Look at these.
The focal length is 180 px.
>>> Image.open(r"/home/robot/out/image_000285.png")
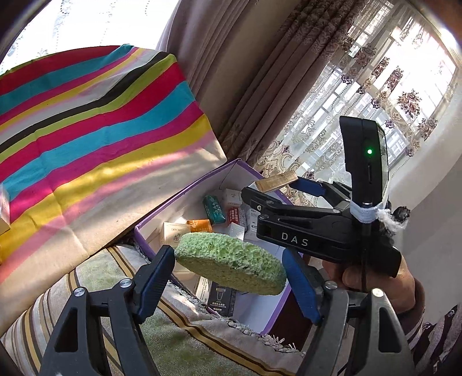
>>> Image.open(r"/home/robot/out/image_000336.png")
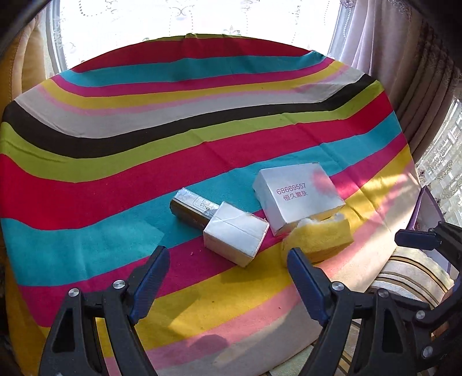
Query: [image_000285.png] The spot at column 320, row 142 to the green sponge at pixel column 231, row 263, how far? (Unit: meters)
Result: 1.015 m
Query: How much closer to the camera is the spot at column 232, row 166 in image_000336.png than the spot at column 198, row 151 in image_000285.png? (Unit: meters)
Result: 0.149 m
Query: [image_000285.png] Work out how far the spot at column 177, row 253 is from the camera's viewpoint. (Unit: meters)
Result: 0.105 m
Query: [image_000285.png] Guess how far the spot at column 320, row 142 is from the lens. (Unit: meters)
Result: 0.882 m
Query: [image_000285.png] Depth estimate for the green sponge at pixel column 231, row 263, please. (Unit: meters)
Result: 0.091 m
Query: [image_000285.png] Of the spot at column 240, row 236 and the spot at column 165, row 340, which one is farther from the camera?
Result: The spot at column 240, row 236
